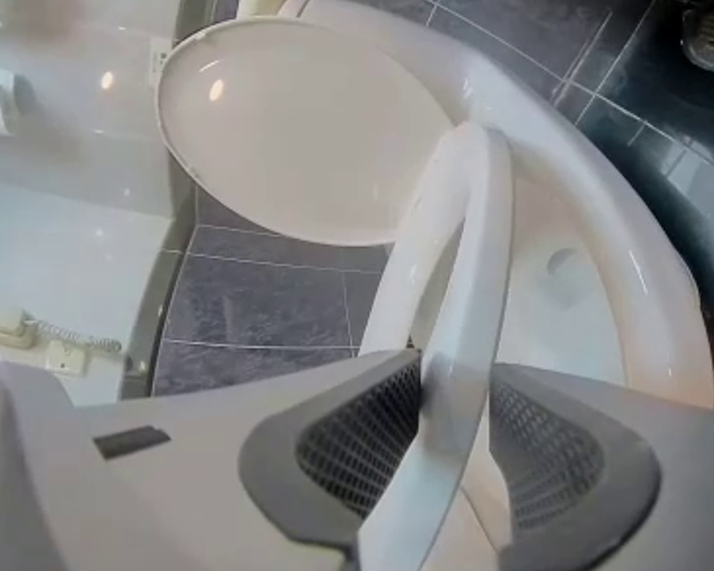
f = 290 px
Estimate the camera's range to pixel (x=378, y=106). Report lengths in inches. 13.8 in
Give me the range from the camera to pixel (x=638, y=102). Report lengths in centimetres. 33.2 cm
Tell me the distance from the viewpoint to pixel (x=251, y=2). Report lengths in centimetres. 34.2 cm
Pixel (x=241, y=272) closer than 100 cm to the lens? Yes
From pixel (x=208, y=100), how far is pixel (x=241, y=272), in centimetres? 44.7 cm
